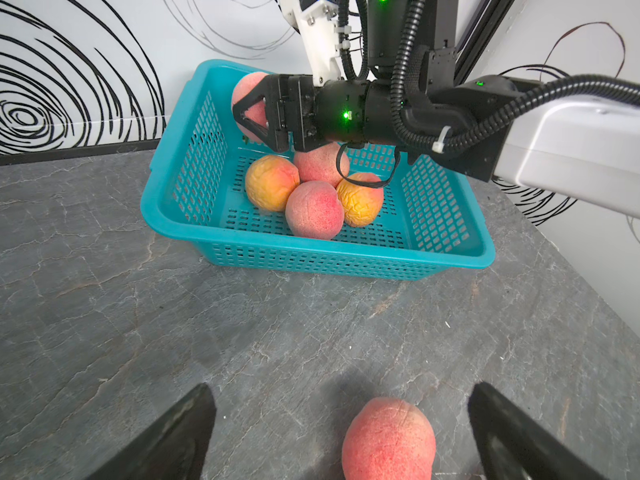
Prompt: The counter @ <83, 291> from the point at <376, 189>, distance?
Response: 13.1 in

Prompt: Which one is deeper in the image, the counter @ <83, 291> or the point at <457, 274>?
Response: the point at <457, 274>

Prompt: Work out how far the basket @ <312, 264> is from the camera's viewpoint.
Response: 12.1 in

Prompt: depth check: the point at <470, 27> vs the point at <583, 435>, which is farther
Response: the point at <470, 27>

Prompt: Is the point at <635, 453> nearer the camera than the point at <503, 163>, or is it the reverse?
Response: the point at <503, 163>

Prompt: Estimate the distance that separates the point at <470, 27> and the point at <503, 163>.
Response: 21.9 in

